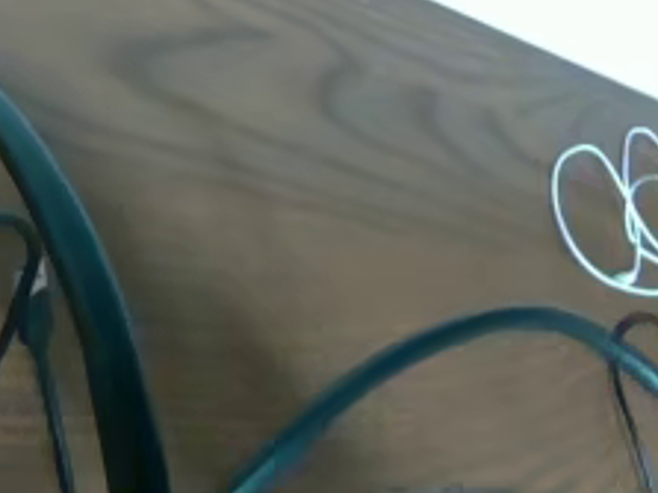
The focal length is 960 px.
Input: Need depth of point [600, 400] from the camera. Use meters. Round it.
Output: ~0.68 m
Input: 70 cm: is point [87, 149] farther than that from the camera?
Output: Nope
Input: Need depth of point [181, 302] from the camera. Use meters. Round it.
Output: ~0.42 m
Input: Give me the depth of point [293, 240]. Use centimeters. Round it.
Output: ~48 cm
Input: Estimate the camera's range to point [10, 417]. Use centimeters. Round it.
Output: ~34 cm
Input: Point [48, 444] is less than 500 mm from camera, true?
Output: Yep
